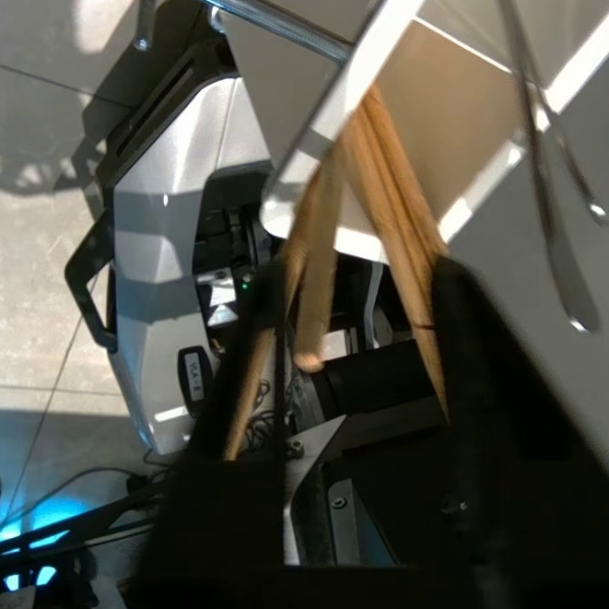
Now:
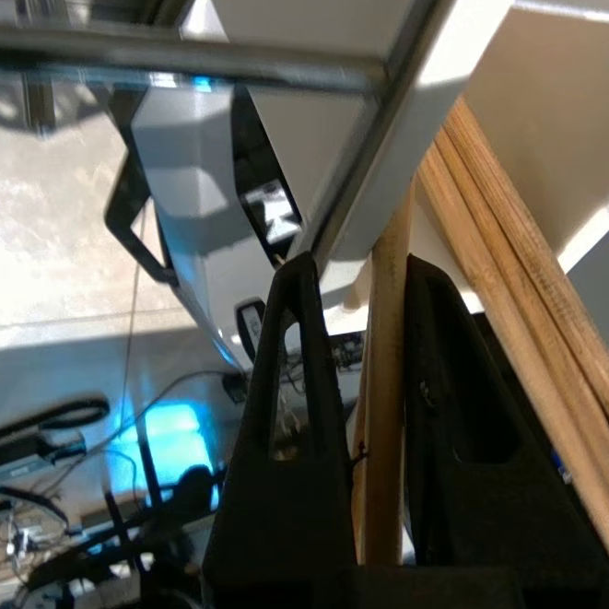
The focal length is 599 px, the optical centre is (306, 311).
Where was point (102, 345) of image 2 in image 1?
[12, 420]
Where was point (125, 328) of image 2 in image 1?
[42, 404]
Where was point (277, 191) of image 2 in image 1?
[227, 278]
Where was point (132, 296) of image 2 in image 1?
[58, 371]
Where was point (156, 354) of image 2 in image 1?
[66, 439]
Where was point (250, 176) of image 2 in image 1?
[206, 257]
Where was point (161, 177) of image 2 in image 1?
[128, 240]
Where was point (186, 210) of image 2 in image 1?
[142, 275]
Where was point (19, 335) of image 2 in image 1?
out of view
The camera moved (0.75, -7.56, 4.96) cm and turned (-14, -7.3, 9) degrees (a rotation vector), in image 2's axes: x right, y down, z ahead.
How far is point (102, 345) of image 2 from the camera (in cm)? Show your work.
Same point in image 1: (12, 420)
Lens distortion: small
Without the rotation = (12, 420) rotated by (14, 7.3, -9) degrees = (115, 307)
Disparity in y = 307 - 345 = -38 px
Pixels from centre = 307 - 311 = -4 px
Depth = (focal length · move down - pixels from centre · move ahead) / disparity = (599 · (-7.56) - (-4) · 4.96) / (-38) = (-4528.44 - (-19.84)) / (-38) = -4508.6 / (-38) = 118.6 cm
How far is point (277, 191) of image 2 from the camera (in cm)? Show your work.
Same point in image 1: (227, 278)
Lens distortion: small
Without the rotation = (227, 278) rotated by (14, 7.3, -9) degrees = (286, 135)
Disparity in y = 135 - 191 = -56 px
Pixels from centre = 135 - 311 = -176 px
Depth = (focal length · move down - pixels from centre · move ahead) / disparity = (599 · (-7.56) - (-176) · 4.96) / (-56) = (-4528.44 - (-872.96)) / (-56) = -3655.48 / (-56) = 65.3 cm
